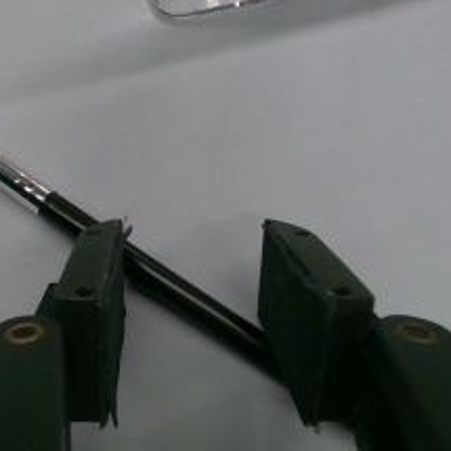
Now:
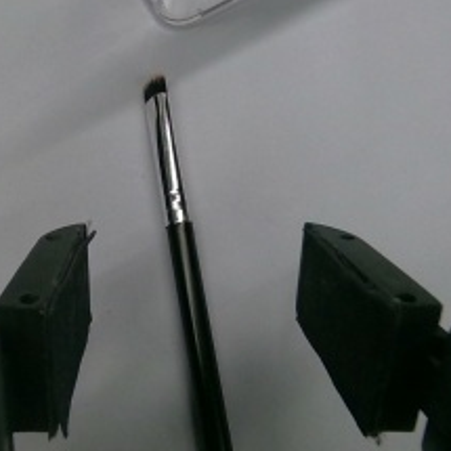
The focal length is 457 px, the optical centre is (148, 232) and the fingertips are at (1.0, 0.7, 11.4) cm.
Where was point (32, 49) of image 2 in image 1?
[29, 19]
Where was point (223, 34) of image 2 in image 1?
[217, 36]
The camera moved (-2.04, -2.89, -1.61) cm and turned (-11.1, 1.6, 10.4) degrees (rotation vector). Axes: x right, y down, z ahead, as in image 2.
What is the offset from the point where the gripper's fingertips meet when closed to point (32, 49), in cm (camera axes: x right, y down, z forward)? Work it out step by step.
Match in image 1: (29, 19)
Lens distortion: small
Corrected for the turn = (29, 19) rotated by (11.1, -1.6, -10.4) degrees = (-49, -72)
Shift in y = -72 - 49 = -121 px
Pixels from centre = -72 - 232 = -304 px
Depth = (focal length × move down - pixels from centre × move ahead) / shift = (457 × (-2.89) - (-304) × (-1.61)) / (-121) = (-1320.73 - 489.44) / (-121) = -1810.17 / (-121) = 15.0 cm
Right of the camera = (x - centre x) × depth / focal length = (32 - 148) × 15.0 / 457 = -3.8 cm
Down from the camera = (y - centre y) × depth / focal length = (49 - 232) × 15.0 / 457 = -6.0 cm
From the fingertips = (right, down, depth) - fingertips = (-3.8, -6.0, 15.0) - (1.0, 0.7, 11.4) = (-4.8, -6.7, 3.6) cm
Between the fingers? no
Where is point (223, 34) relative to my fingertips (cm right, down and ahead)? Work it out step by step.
Match in image 1: (217, 36)
Lens distortion: small
Corrected for the turn = (217, 36) rotated by (11.1, -1.6, -10.4) degrees = (162, -88)
Shift in y = -88 - 34 = -122 px
Pixels from centre = -88 - 232 = -320 px
Depth = (focal length × move down - pixels from centre × move ahead) / shift = (457 × (-2.89) - (-320) × (-1.61)) / (-122) = (-1320.73 - 515.2) / (-122) = -1835.93 / (-122) = 15.0 cm
Right of the camera = (x - centre x) × depth / focal length = (223 - 148) × 15.0 / 457 = 2.5 cm
Down from the camera = (y - centre y) × depth / focal length = (34 - 232) × 15.0 / 457 = -6.5 cm
From the fingertips = (right, down, depth) - fingertips = (2.5, -6.5, 15.0) - (1.0, 0.7, 11.4) = (1.5, -7.2, 3.6) cm
Between the fingers? no
